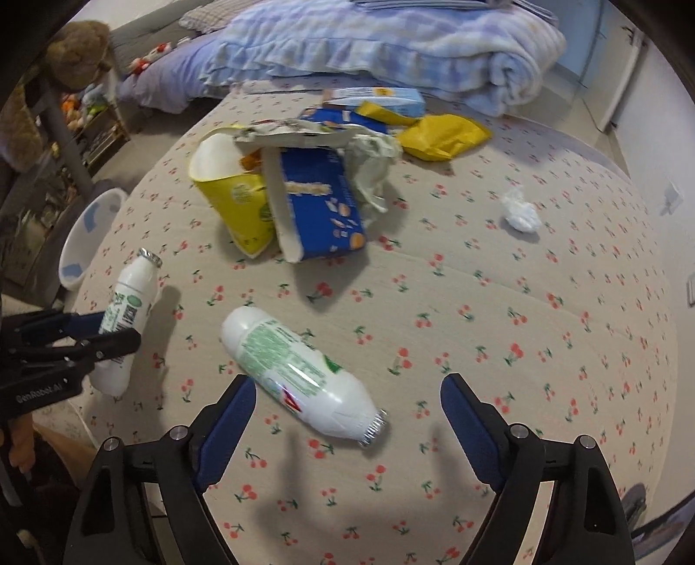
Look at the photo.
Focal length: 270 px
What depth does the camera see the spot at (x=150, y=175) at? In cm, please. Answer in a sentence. It's 27.7 centimeters away.
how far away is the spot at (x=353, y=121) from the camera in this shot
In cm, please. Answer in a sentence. That's 23.7 centimeters.
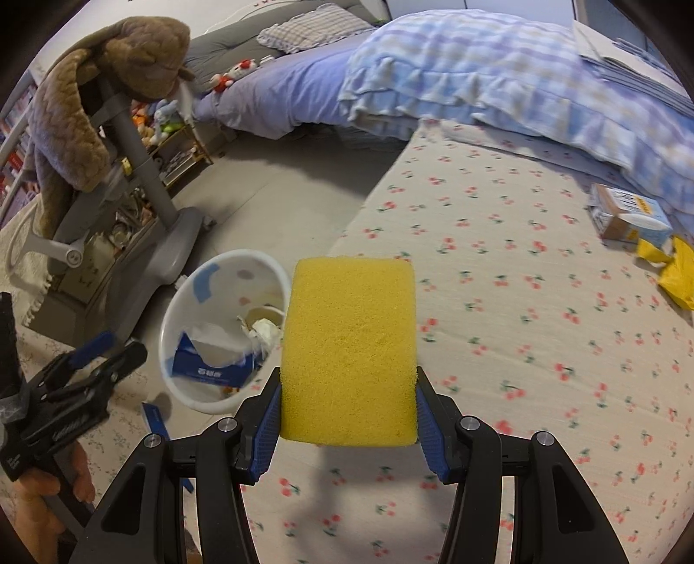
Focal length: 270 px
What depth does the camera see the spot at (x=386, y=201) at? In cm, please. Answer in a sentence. It's 25.7 centimeters away.
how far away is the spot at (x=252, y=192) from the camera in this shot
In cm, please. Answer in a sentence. That's 93.2 centimeters.
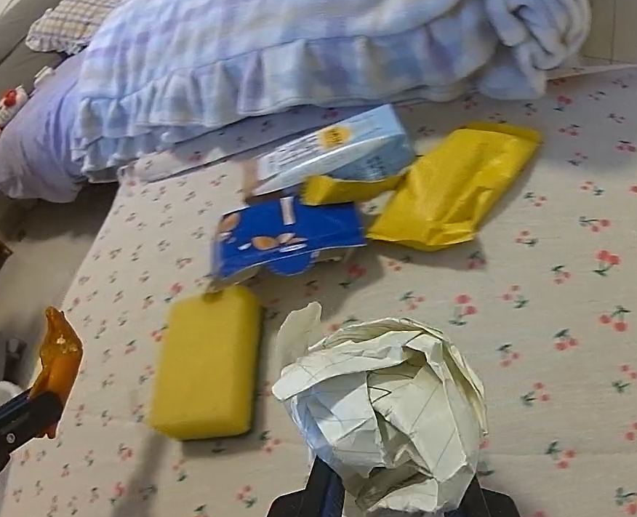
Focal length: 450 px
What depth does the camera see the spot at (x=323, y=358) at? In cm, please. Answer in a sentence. It's 10.9 centimeters away.
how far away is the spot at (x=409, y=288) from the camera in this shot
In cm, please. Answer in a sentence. That's 25.2 centimeters.
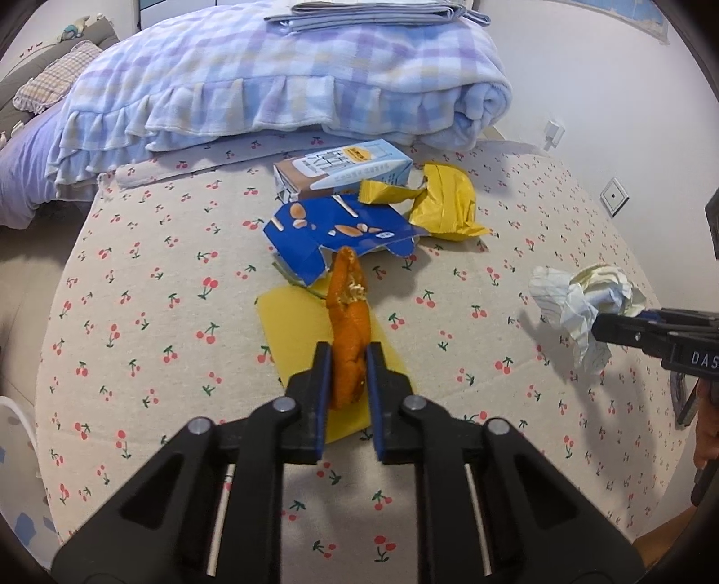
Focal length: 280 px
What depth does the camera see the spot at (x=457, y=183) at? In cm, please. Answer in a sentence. It's 25.5 centimeters away.
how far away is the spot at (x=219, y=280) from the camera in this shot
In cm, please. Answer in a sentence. That's 18.1 centimeters.
